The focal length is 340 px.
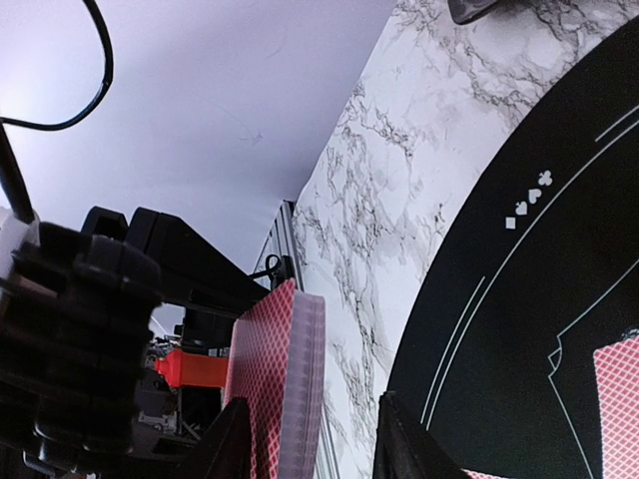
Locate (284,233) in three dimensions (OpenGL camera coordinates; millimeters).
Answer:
(-45, 6, -564)

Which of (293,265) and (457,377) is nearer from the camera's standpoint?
(457,377)

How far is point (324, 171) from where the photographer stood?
17.75 inches

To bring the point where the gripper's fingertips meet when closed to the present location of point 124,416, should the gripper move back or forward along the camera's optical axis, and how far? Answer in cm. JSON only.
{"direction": "back", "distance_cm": 5.8}

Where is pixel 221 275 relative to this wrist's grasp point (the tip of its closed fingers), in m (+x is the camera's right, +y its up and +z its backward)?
(-0.036, 0.037, -0.037)

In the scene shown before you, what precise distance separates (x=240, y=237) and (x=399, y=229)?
440 millimetres

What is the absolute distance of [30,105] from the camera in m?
0.389

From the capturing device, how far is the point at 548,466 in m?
0.111

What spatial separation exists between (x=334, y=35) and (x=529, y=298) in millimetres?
410

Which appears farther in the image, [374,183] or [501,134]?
[374,183]

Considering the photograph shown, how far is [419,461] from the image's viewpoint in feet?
0.193

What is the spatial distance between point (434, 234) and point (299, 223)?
0.292 meters

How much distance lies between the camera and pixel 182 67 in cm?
41.4

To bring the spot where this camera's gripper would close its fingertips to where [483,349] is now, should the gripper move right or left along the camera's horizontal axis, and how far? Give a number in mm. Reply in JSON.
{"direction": "right", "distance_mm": 96}

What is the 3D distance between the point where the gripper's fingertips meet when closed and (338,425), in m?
0.238

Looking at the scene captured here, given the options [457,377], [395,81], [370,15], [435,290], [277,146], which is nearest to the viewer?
[457,377]

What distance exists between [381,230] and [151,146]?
0.395 m

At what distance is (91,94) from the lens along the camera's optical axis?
0.409 meters

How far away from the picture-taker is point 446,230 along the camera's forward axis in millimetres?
224

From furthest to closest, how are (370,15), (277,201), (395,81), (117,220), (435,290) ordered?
1. (277,201)
2. (370,15)
3. (395,81)
4. (435,290)
5. (117,220)

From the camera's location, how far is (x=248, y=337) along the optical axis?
0.432 ft

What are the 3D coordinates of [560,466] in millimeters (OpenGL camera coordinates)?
(115, -106, -105)

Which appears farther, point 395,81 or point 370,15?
point 370,15

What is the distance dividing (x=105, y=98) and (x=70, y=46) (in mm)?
99

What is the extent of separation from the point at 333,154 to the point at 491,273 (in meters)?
0.296

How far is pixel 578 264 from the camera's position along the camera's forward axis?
12.8cm

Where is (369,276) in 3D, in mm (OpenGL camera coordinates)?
(52, -36, -304)
